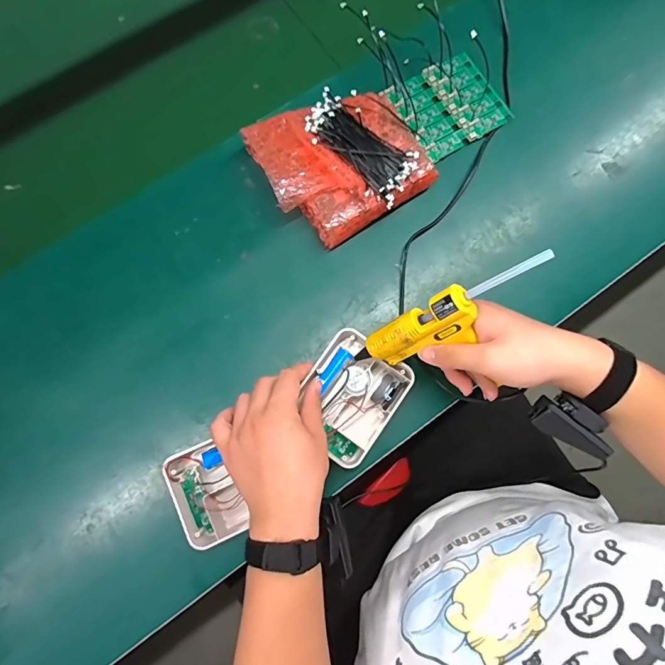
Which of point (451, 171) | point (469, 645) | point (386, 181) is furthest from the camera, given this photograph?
point (451, 171)

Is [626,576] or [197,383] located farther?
[197,383]

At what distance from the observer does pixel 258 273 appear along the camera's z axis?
0.52 meters

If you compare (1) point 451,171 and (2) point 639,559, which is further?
(1) point 451,171

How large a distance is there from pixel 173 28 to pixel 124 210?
1.242 feet

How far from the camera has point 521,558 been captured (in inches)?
14.57

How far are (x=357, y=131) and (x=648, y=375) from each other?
39.6 cm

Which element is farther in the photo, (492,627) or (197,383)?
(197,383)

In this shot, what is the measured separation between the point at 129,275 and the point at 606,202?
2.032 ft

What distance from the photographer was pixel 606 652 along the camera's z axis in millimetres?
243

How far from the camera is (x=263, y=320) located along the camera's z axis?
0.51 m

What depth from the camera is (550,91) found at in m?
0.56

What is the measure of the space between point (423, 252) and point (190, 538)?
1.370 ft

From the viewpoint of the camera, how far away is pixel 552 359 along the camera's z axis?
369 millimetres

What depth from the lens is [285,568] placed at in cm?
34.3

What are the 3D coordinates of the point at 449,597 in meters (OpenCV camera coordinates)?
(0.102, 0.231, 0.363)

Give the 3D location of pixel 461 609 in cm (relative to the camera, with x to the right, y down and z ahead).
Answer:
(10.7, 22.9, 34.4)

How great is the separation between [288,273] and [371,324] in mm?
121

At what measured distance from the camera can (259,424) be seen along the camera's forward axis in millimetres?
390

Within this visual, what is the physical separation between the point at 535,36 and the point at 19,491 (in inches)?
34.21

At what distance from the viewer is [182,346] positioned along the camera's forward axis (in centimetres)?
49.6

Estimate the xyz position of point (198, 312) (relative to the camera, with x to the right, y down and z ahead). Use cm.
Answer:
(-16.2, -2.5, 50.4)

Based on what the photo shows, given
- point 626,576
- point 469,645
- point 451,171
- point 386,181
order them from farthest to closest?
1. point 451,171
2. point 386,181
3. point 469,645
4. point 626,576
